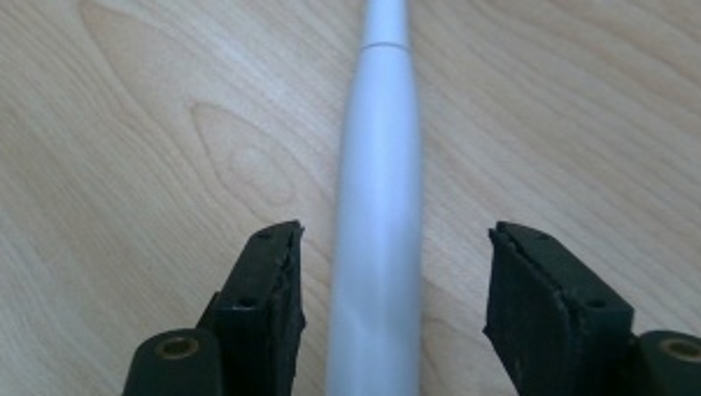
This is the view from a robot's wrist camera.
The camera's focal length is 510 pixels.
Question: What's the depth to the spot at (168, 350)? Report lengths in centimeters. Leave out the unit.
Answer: 6.8

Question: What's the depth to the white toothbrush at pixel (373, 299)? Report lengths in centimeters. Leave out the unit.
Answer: 13.4

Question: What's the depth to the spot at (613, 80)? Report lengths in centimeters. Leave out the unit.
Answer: 16.5

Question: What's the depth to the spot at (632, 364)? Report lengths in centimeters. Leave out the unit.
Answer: 6.6

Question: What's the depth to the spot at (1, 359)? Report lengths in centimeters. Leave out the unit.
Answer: 14.8

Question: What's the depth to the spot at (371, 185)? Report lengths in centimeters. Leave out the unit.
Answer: 14.2

